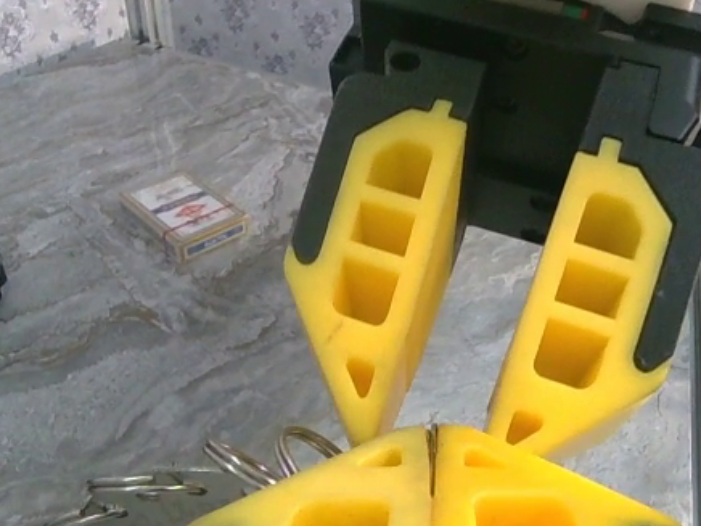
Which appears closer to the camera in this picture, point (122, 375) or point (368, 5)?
point (368, 5)

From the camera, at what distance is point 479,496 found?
7.1 cm

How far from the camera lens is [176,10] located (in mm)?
874

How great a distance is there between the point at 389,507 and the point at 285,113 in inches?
24.98

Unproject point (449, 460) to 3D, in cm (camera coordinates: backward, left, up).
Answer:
(-7.9, -1.2, -2.5)

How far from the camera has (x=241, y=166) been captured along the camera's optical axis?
583 mm

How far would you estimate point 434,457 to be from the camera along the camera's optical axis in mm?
81

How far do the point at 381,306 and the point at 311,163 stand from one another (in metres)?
0.487

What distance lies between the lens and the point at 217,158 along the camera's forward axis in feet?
1.941

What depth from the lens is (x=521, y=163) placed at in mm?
146

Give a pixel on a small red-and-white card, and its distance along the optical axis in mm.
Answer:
(184, 214), 487 mm

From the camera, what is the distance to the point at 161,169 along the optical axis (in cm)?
57.2

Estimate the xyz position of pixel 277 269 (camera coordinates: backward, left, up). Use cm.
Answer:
(-47.0, 5.2, -0.4)

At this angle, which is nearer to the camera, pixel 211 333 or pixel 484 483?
pixel 484 483

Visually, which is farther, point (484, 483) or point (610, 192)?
point (610, 192)

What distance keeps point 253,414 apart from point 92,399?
0.091m

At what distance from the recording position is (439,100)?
4.68 inches

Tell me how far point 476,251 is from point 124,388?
269mm
